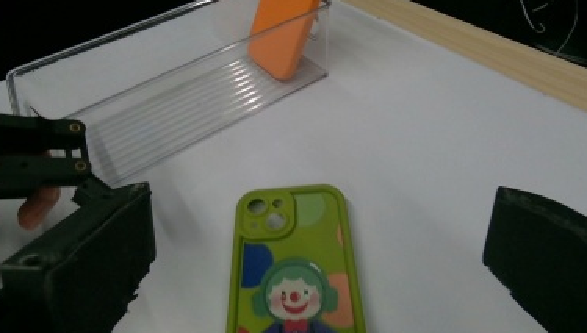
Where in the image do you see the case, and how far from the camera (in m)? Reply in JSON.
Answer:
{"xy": [293, 279], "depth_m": 0.200}

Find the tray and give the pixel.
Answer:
[172, 82]

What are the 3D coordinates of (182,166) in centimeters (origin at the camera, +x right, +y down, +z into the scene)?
(-9.3, 0.0, 28.2)

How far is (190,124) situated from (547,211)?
29.0 cm

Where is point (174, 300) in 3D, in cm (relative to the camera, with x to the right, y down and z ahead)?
(-7.4, 8.4, 20.9)

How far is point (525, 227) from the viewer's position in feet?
0.26

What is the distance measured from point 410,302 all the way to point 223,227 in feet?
0.43

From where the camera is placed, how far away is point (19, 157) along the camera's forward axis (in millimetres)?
162

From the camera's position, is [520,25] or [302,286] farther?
[520,25]

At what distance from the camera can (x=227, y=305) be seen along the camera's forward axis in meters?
0.19

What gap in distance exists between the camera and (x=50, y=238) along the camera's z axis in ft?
0.20

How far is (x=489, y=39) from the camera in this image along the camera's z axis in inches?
15.82

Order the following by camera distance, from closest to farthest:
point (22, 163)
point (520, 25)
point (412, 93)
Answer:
point (22, 163), point (412, 93), point (520, 25)

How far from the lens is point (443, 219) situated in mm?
230

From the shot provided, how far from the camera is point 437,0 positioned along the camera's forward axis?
1.27 meters

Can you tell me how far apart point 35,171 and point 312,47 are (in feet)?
0.84

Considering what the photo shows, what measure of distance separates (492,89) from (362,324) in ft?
0.81

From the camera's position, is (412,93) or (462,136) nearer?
(462,136)

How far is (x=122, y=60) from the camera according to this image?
15.99 inches
